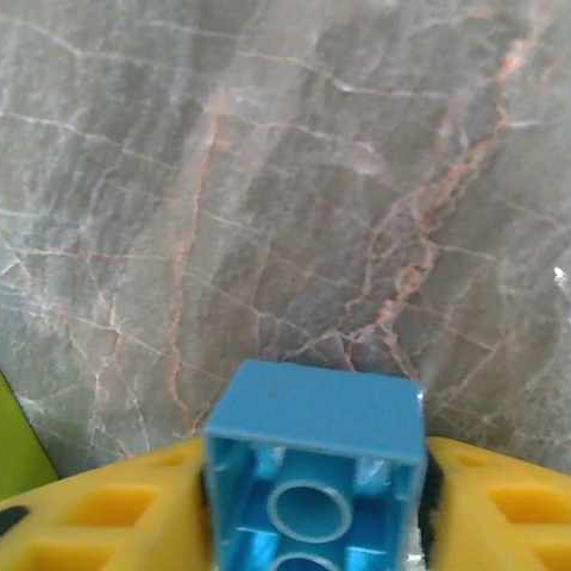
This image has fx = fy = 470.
Specify the displacement of the fingertips to the light blue brick at pixel (315, 434), resolved along the gripper's left-right, up-down and forward-back axes. I need it in centimetres.
left by 0.1 cm; up by 2.3 cm; back by 1.8 cm

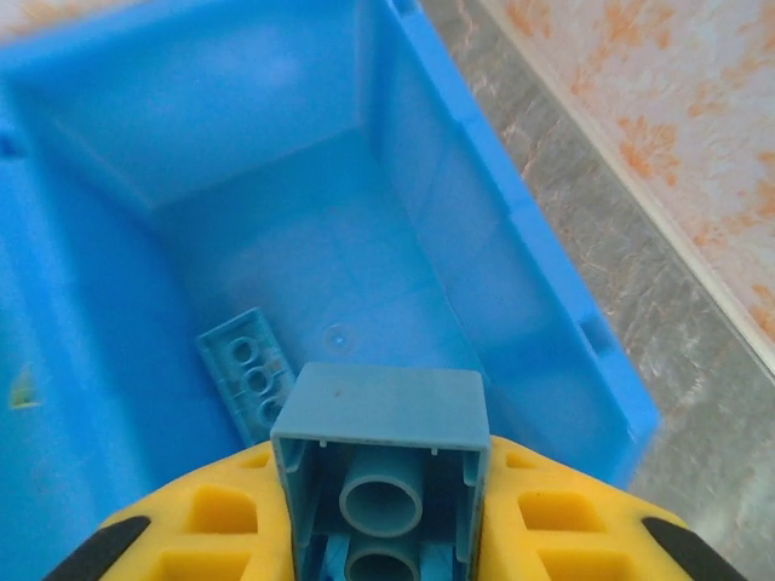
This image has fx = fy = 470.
Specify the displacement of the fingertips to the light blue brick at pixel (382, 418), resolved along the gripper's left-right, up-down and forward-back axes. I need it in centimetres.
left by 0.2 cm; up by 2.5 cm; back by 1.5 cm

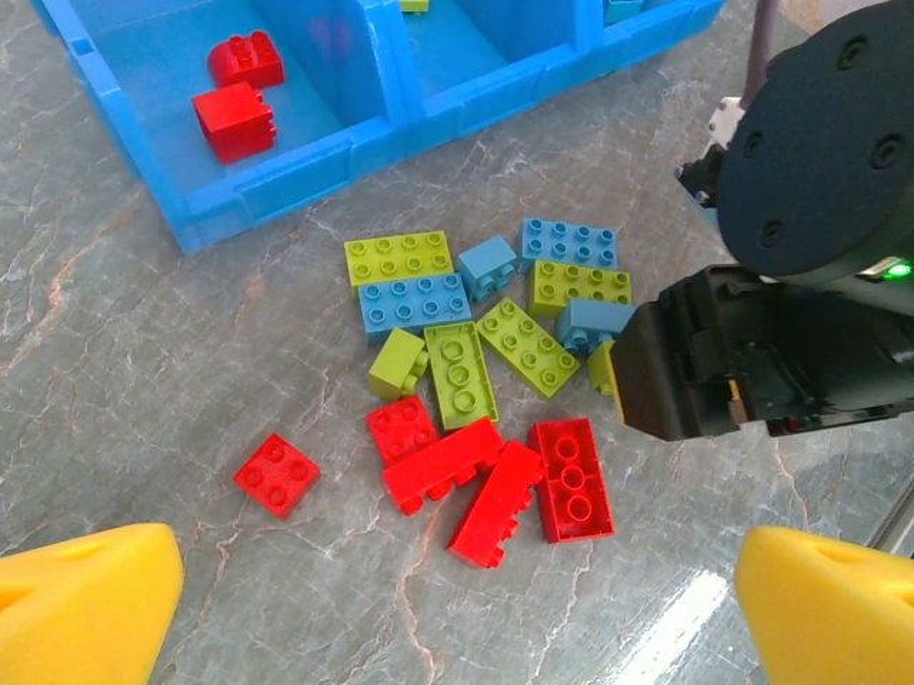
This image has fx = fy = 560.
Specify the displacement of the fingertips to the bin at pixel (270, 179), resolved along the gripper's left-right, up-down and forward-back axes. I need it in centimetres.
left by 10.7 cm; up by 1.8 cm; forward by 25.5 cm

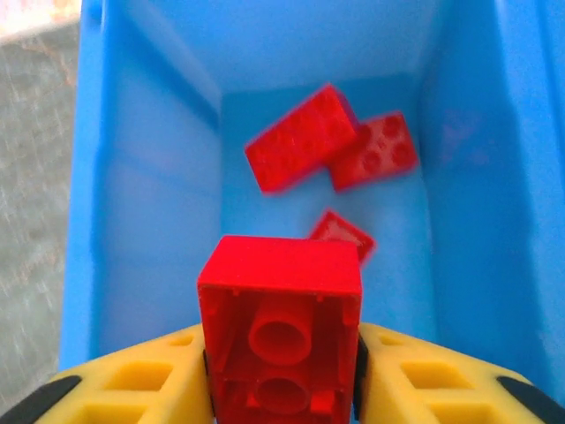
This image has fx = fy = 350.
Specify the displacement of the fingertips to the red brick at pixel (282, 332), resolved along the gripper's left-right, up-down and forward-back axes. I need it in centimetres.
left by 0.1 cm; up by 1.7 cm; back by 1.4 cm

